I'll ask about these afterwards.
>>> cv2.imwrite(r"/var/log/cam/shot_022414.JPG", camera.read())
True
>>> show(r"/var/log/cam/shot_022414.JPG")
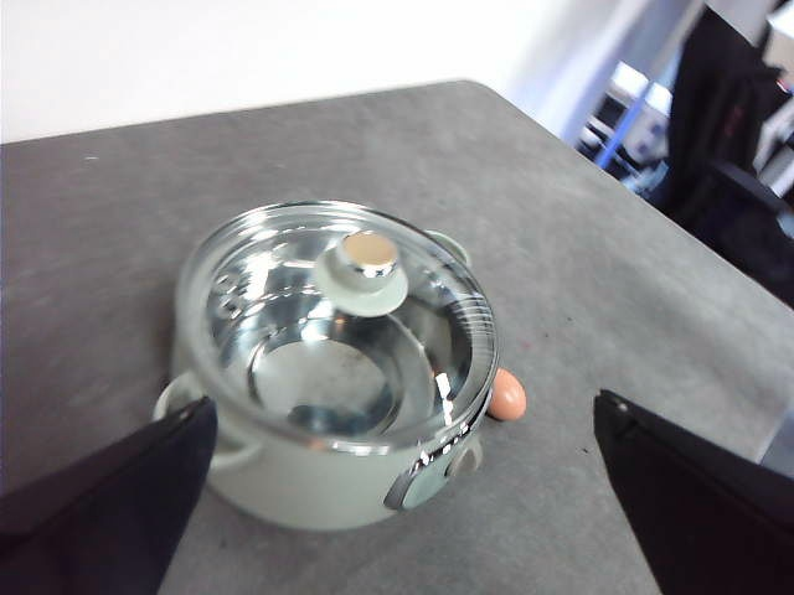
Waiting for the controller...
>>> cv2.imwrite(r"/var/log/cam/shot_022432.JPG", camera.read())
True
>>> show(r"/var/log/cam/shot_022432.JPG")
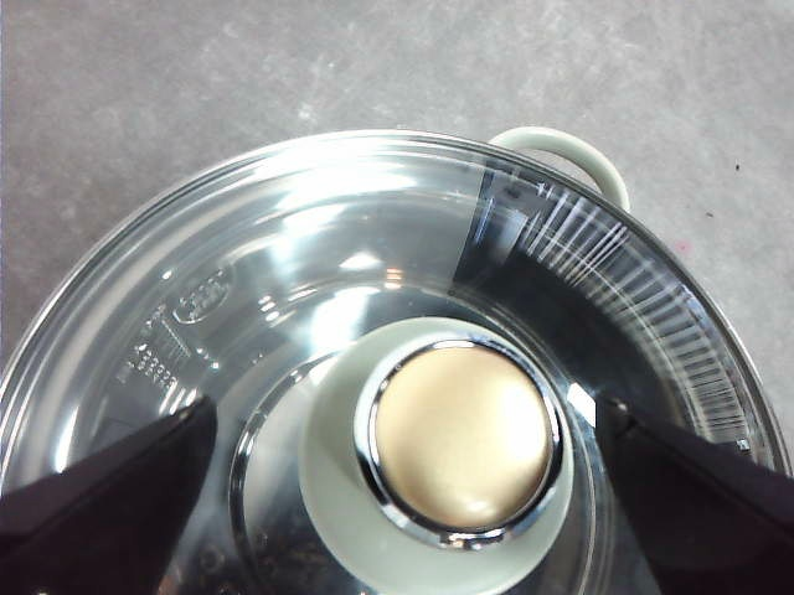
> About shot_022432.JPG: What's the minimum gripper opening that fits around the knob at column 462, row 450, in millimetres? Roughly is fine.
~39 mm
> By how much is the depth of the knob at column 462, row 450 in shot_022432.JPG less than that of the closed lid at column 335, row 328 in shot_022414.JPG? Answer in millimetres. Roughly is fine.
406 mm
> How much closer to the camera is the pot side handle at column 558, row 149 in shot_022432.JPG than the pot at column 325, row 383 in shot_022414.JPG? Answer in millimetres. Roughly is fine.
252 mm
